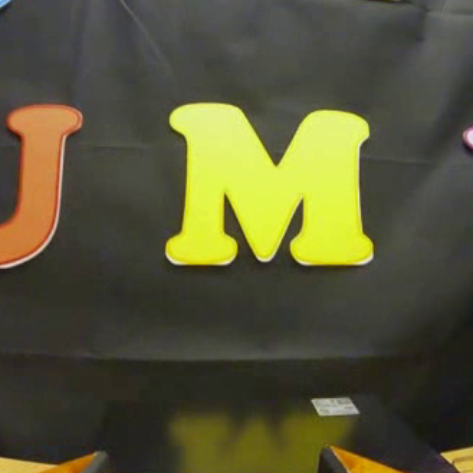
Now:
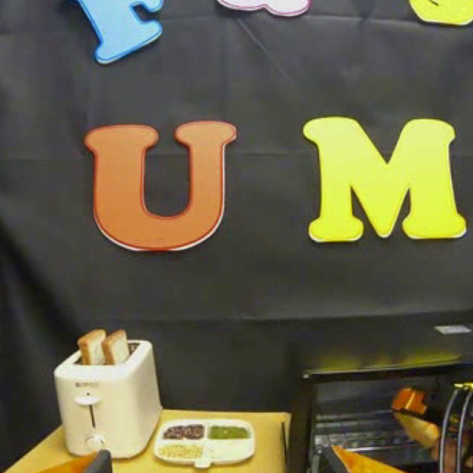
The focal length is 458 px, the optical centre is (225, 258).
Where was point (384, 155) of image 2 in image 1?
[273, 155]
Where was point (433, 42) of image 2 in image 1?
[355, 18]
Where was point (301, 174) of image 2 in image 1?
[162, 175]
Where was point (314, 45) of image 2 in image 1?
[200, 14]
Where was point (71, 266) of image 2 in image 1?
out of view
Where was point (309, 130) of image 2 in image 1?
[177, 118]
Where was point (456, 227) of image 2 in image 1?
[360, 252]
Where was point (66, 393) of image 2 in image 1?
out of view
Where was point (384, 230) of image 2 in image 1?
[265, 252]
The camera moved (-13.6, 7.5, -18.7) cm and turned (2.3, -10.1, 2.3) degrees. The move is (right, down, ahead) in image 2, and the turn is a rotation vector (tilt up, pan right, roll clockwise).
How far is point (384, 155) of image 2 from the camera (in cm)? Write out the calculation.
Match in image 1: (273, 155)
Lens distortion: too large to triangulate
Depth by eye ≈ 88.6 cm
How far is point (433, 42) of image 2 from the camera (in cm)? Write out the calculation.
Match in image 1: (355, 18)
Lens distortion: too large to triangulate
Depth by eye ≈ 87.3 cm
